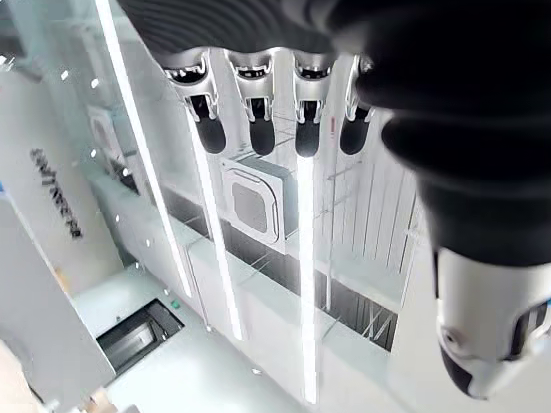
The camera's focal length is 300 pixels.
In this image, the depth of the spot at (x=258, y=112) is roughly 153 mm.
Relative to the camera, the spot at (x=41, y=309) sits at a depth of 1390 mm.
In this image, the depth of the spot at (x=491, y=218) is roughly 51 mm.
